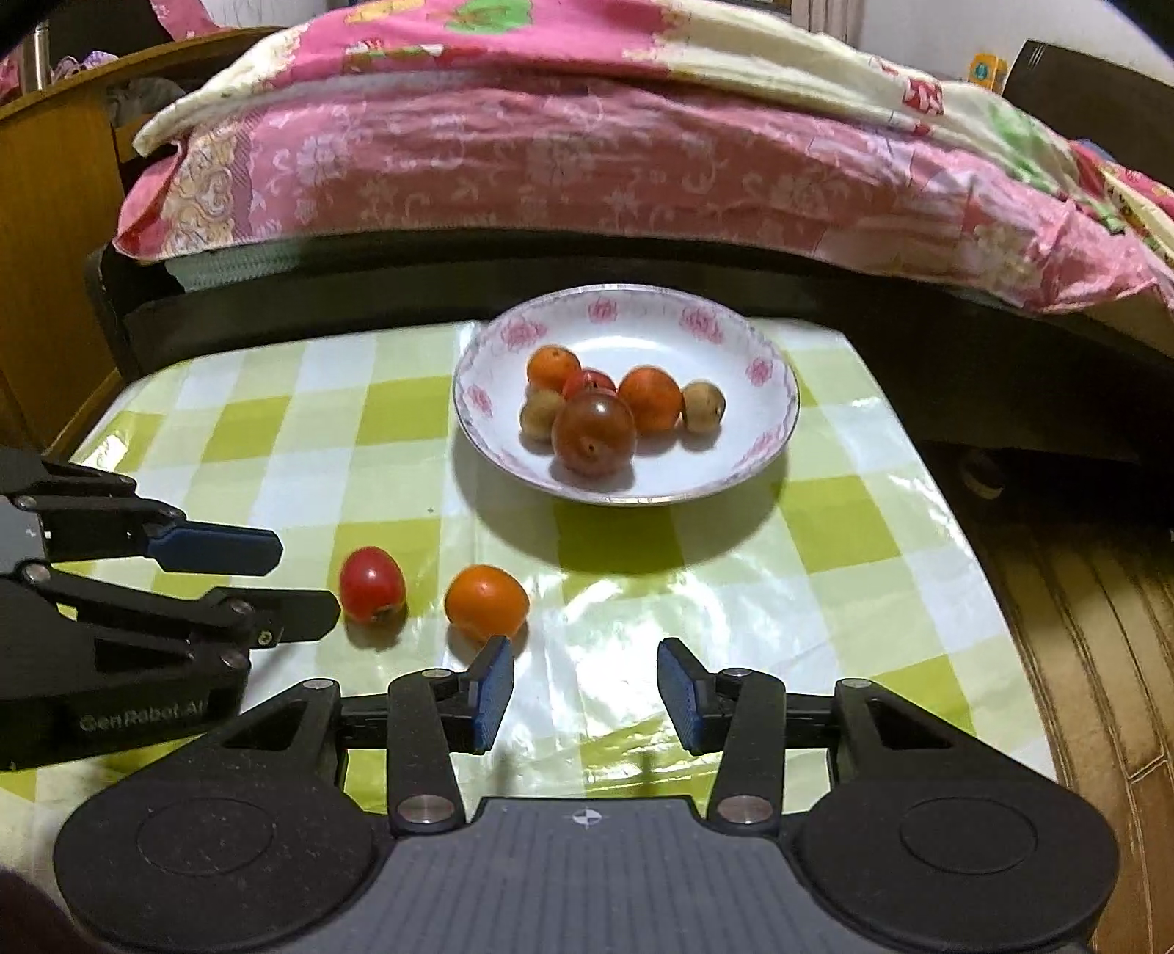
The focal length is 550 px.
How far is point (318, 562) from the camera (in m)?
0.239
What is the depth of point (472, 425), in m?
0.254
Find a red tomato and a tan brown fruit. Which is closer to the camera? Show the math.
Red tomato: pixel (373, 588), depth: about 20.7 cm
Tan brown fruit: pixel (703, 412), depth: about 26.7 cm
Comparison: 20.7 < 26.7
Closer to the camera: red tomato
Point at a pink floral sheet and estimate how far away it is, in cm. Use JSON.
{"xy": [454, 147], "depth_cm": 28.1}
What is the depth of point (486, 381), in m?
0.291
